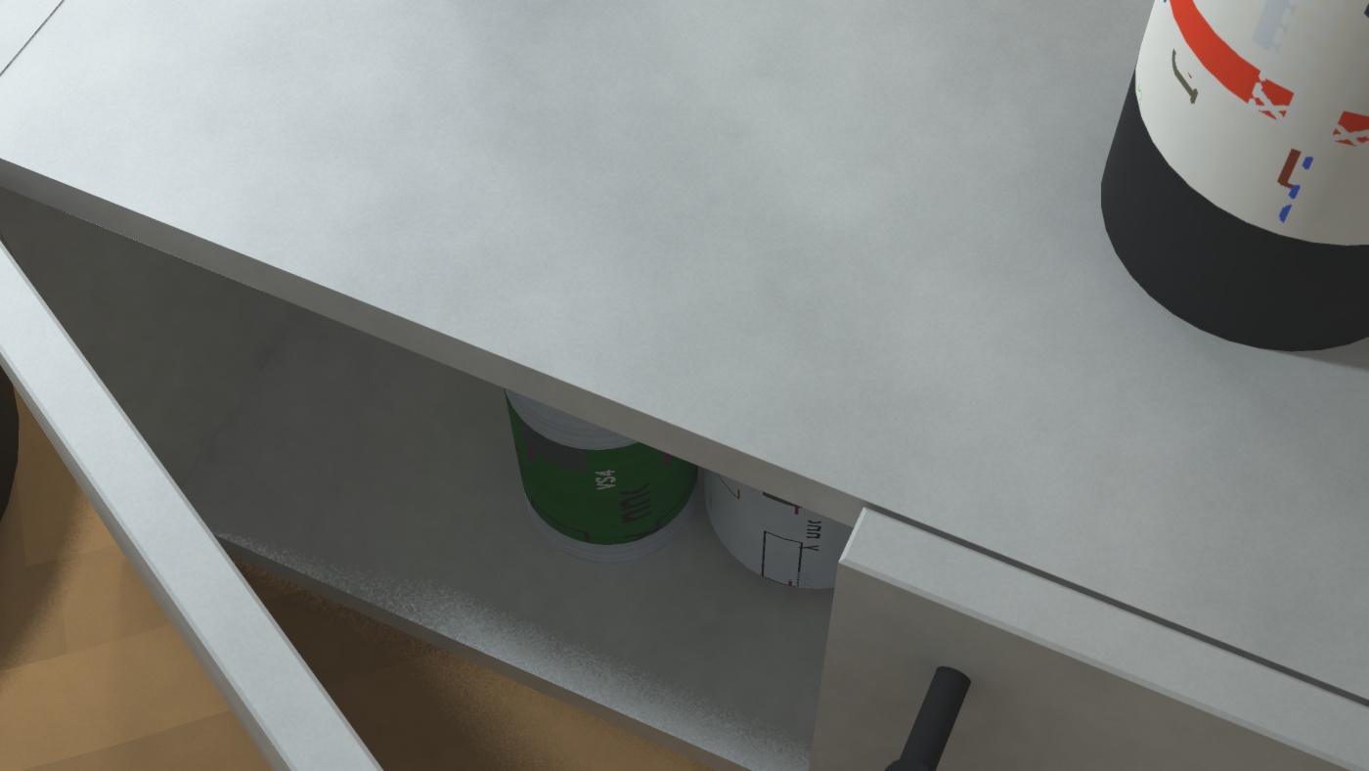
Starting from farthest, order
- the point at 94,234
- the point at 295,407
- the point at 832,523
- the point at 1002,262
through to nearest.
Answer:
1. the point at 295,407
2. the point at 832,523
3. the point at 94,234
4. the point at 1002,262

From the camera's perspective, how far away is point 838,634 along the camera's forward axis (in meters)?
0.397

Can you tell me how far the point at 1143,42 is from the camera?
37.3 cm

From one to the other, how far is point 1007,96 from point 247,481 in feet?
0.984

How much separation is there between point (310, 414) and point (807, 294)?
0.874 ft

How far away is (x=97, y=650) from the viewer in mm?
586

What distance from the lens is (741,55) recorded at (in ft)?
1.429

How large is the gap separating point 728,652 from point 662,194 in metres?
0.201

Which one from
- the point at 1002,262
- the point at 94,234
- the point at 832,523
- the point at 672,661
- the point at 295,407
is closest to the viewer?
the point at 1002,262

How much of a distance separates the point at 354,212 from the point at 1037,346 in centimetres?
15.7

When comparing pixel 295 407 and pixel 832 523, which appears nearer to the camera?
pixel 832 523

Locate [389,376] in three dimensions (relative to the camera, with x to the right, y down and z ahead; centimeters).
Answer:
(-10.2, -0.3, 62.1)

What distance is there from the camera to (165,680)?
580 mm

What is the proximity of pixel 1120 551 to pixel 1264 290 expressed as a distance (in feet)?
0.206

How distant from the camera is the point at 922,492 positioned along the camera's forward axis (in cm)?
37.4

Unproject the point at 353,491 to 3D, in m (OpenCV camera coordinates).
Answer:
(-0.110, 0.035, 0.598)

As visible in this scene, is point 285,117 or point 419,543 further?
point 419,543

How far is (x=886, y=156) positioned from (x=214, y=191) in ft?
0.513

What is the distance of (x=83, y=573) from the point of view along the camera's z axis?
60.0 cm

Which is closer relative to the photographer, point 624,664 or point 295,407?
point 624,664

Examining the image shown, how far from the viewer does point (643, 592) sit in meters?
0.578

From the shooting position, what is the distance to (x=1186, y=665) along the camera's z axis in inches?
13.92

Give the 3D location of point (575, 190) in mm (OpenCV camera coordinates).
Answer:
(-25, -45, 415)
